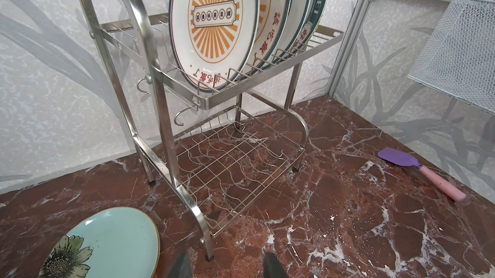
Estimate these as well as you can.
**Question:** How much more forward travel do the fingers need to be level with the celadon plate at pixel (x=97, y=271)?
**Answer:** Around 7.2 in

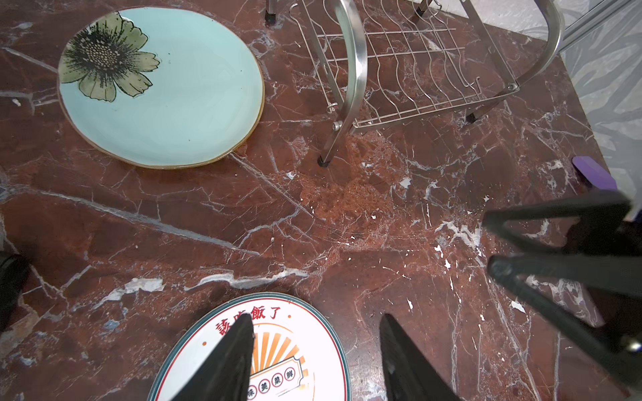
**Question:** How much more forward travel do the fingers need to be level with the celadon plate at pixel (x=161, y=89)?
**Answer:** Around 9.1 in

